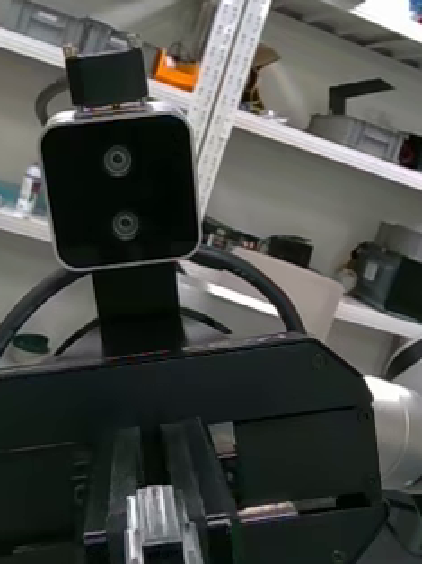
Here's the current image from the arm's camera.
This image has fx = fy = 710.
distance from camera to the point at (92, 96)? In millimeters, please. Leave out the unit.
198
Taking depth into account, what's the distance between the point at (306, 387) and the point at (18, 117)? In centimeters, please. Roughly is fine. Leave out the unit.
280
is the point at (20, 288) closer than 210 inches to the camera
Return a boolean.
True
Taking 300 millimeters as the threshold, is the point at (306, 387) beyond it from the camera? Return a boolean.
False
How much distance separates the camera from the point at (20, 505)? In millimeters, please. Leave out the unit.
182
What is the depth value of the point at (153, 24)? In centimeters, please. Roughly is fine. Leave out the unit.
284
